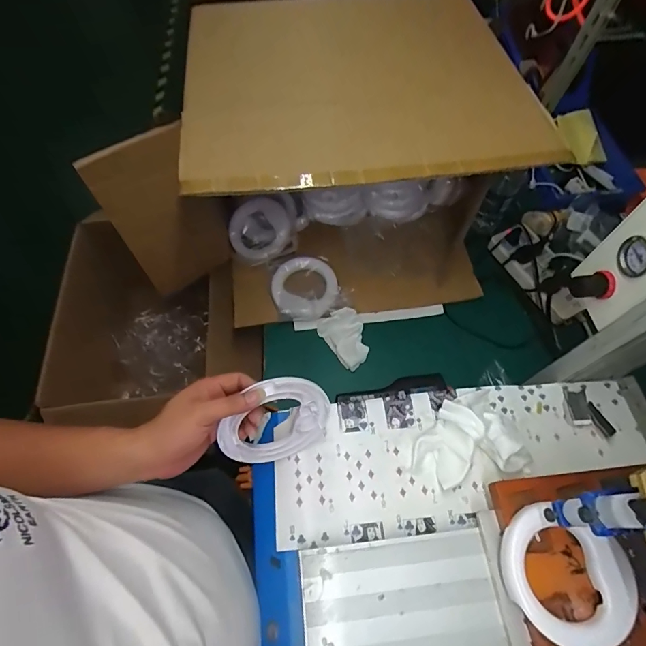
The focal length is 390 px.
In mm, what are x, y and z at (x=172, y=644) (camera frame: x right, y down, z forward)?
(-117, 249, 304)

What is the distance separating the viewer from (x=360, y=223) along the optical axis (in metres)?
0.88

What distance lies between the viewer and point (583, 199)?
2.965ft

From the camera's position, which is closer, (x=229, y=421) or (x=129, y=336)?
(x=229, y=421)

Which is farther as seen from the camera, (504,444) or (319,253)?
(319,253)

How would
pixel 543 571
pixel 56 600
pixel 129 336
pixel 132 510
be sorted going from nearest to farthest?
pixel 56 600 → pixel 132 510 → pixel 543 571 → pixel 129 336

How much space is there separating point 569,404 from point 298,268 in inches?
21.11

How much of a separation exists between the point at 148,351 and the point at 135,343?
0.134ft

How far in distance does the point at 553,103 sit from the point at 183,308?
106.2 centimetres

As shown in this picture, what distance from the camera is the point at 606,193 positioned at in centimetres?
92.3

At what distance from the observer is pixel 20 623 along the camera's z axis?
0.715ft

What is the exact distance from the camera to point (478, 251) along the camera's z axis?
2.756ft

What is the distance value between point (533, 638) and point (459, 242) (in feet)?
1.94

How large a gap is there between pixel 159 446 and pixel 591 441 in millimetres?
559

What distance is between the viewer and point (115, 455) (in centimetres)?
38.3

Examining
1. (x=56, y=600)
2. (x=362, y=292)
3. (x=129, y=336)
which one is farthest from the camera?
(x=129, y=336)

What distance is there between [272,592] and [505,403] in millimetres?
391

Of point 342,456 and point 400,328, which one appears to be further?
point 400,328

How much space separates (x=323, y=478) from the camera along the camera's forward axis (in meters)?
0.51

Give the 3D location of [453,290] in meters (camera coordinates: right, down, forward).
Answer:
(0.267, -0.066, 0.805)

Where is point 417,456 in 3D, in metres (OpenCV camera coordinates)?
(0.127, 0.180, 0.528)

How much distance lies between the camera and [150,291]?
1023 mm

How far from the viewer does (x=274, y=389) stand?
1.434 feet
